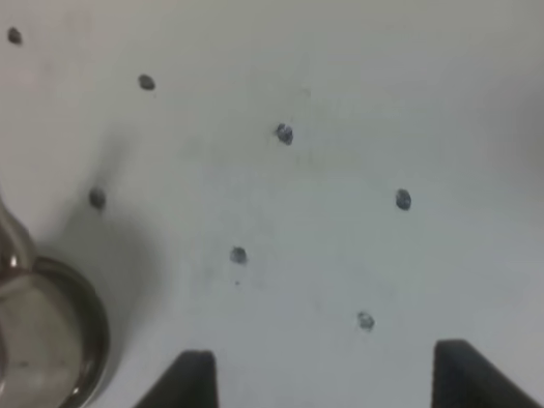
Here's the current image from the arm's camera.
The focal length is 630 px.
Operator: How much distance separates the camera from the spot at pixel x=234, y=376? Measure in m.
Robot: 0.337 meters
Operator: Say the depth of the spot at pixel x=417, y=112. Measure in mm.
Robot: 336 millimeters
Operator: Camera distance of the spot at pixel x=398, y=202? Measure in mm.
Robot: 333 millimeters
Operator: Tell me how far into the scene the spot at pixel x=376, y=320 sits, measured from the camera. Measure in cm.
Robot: 32.8 centimeters
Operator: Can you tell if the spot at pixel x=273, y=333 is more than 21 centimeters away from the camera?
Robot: yes
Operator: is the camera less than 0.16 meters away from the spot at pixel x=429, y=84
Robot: no
